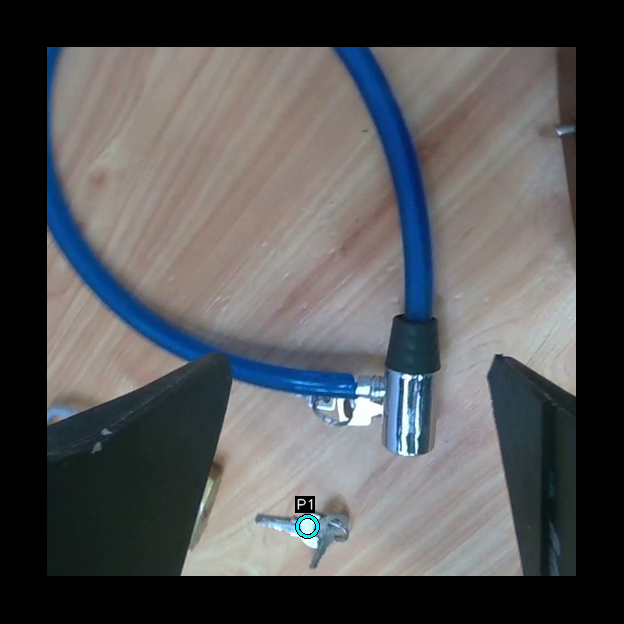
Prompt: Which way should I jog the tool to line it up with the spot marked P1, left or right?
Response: left

